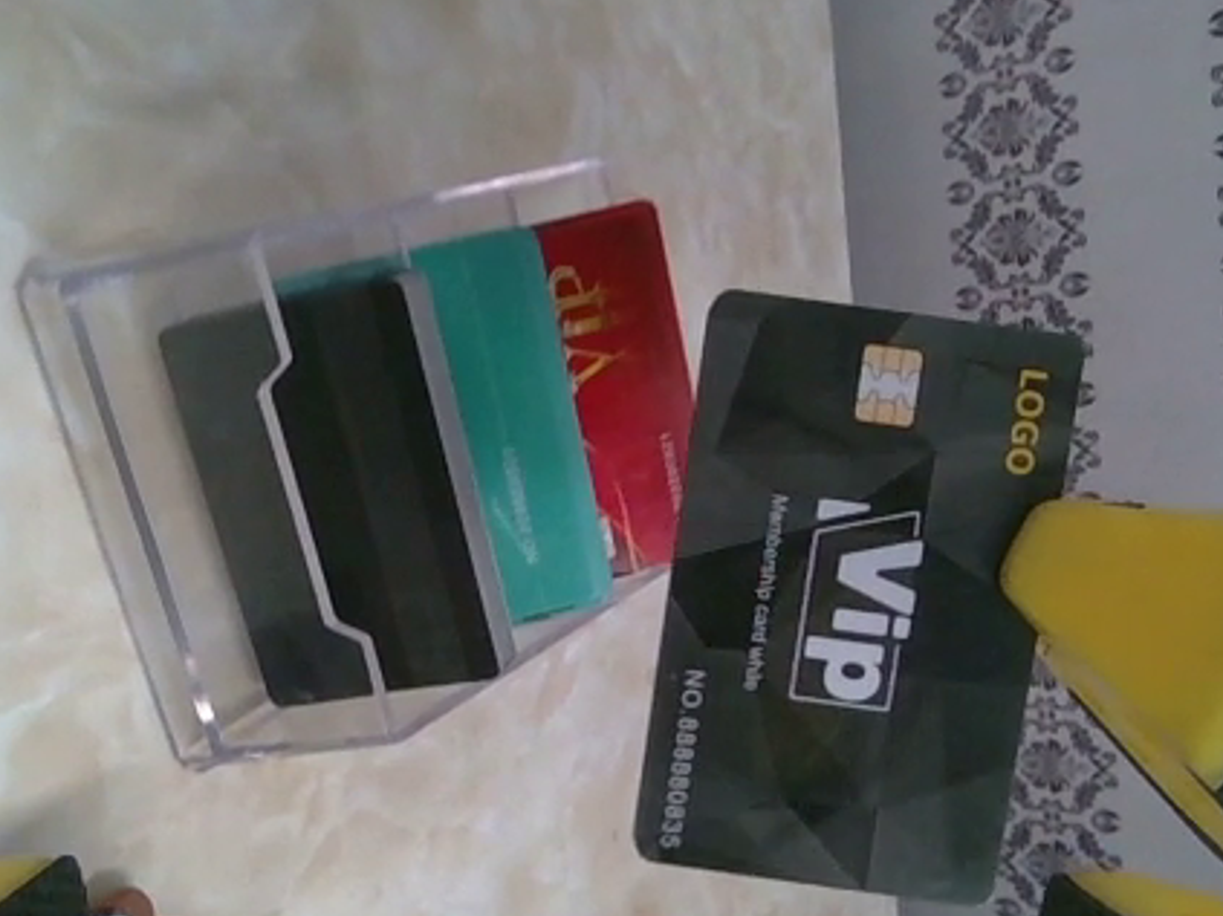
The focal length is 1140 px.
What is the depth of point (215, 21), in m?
0.26
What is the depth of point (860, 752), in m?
0.17
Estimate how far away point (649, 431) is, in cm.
27.7
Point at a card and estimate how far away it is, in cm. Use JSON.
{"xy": [845, 663], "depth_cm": 16.5}
